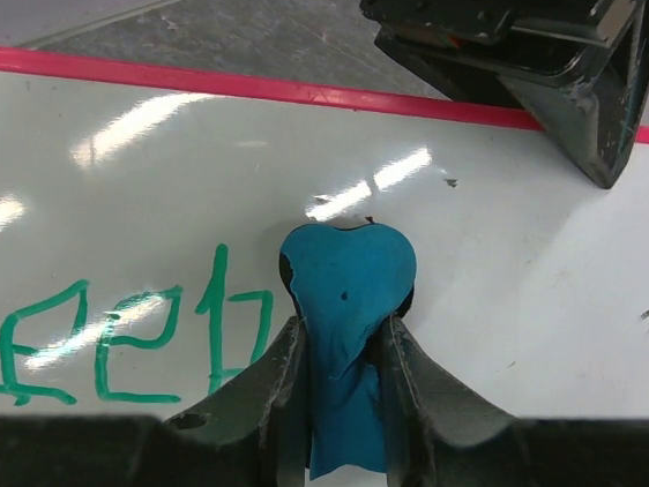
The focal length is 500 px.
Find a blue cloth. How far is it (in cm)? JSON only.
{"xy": [352, 266], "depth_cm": 13.2}
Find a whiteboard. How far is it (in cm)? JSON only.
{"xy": [611, 302], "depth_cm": 17.4}
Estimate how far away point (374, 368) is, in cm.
13.1
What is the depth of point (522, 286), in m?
0.169
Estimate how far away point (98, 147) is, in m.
0.134
